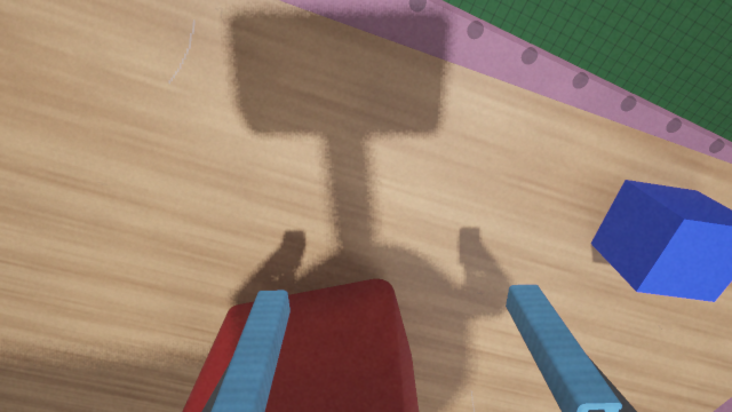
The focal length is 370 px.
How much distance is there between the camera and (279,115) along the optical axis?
0.147m

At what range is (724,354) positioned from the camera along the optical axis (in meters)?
0.213

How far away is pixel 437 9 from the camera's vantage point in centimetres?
13.0

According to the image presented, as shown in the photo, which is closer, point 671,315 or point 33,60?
point 33,60

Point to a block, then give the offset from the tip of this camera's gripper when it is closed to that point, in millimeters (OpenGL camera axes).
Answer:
(668, 240), offset (102, 15, -25)

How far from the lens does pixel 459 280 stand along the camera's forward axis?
0.615 ft

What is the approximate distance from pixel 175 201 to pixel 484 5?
74.4 centimetres

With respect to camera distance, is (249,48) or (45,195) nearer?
(249,48)

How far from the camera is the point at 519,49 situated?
0.136 meters

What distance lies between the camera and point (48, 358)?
21.6 cm

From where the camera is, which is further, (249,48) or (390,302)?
(390,302)

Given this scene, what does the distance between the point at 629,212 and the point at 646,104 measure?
0.144ft

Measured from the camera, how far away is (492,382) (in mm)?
226

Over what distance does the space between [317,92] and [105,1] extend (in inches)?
3.08

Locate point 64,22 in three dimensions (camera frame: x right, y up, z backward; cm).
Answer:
(-10.8, 6.6, -13.1)

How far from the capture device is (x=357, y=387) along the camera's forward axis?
135mm

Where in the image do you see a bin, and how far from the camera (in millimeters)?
(327,354), 152 millimeters

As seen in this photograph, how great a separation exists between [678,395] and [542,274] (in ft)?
0.474

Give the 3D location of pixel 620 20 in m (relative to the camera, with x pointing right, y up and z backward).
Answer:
(0.504, 0.368, -0.727)
